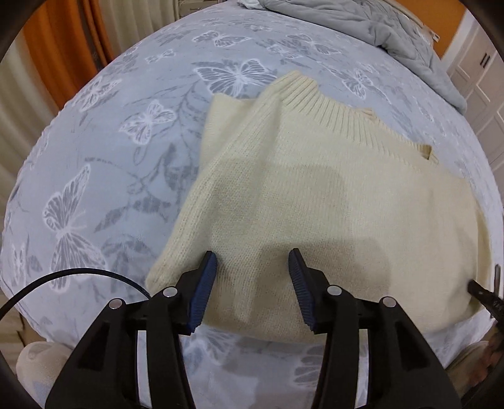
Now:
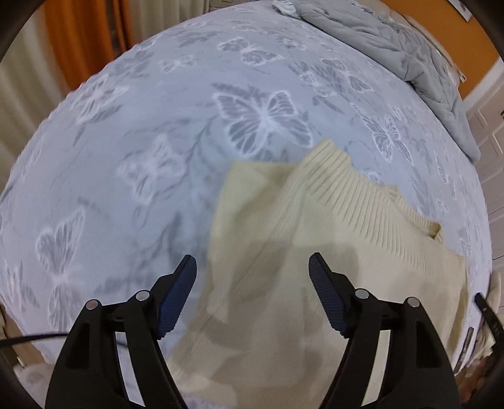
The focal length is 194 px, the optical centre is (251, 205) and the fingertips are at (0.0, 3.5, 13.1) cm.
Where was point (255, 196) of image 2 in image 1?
[235, 113]
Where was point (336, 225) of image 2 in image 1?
[312, 128]
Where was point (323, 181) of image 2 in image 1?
[295, 97]
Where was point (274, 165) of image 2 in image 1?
[251, 99]
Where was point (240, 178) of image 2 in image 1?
[221, 107]
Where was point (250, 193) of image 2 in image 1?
[230, 112]
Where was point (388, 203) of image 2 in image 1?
[366, 120]
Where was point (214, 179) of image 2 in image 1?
[200, 117]
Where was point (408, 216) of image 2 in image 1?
[393, 137]
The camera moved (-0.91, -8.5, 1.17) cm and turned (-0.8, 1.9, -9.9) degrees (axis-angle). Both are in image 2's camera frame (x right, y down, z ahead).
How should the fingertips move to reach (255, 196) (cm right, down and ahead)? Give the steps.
Same point in image 1: (235, 113)
Lens distortion: too large to triangulate
Estimated depth ≈ 16.0 cm
Right of the camera = (x - centre x) · depth / focal length = (255 - 251) · 16.0 / 194 = 0.3 cm
Down from the camera = (y - centre y) · depth / focal length = (196 - 205) · 16.0 / 194 = -0.7 cm
From the fingertips = (right, down, depth) - fingertips = (0.3, -0.7, 16.0) - (0.0, 3.5, 13.1) = (0.3, -4.2, 2.9) cm
If I closed now, would that point be between the fingertips? no
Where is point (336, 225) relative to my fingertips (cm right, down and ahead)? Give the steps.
Same point in image 1: (312, 128)
Lens distortion: too large to triangulate
Estimated depth ≈ 16.2 cm
Right of the camera ≈ 7.6 cm
Down from the camera ≈ 1.8 cm
From the fingertips = (right, down, depth) - fingertips = (7.6, 1.8, 16.2) - (0.0, 3.5, 13.1) = (7.6, -1.7, 3.1) cm
If I closed now, would that point be between the fingertips? no
